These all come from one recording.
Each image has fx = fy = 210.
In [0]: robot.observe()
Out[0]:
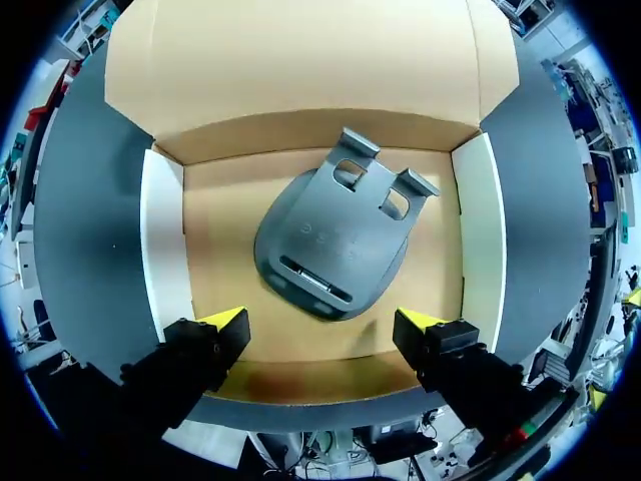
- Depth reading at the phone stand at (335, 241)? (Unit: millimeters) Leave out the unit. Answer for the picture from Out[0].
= 101
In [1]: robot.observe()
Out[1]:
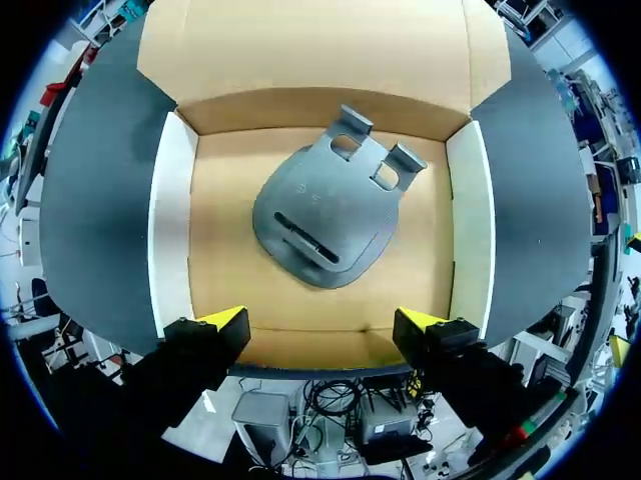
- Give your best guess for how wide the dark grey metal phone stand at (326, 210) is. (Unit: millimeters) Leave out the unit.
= 81
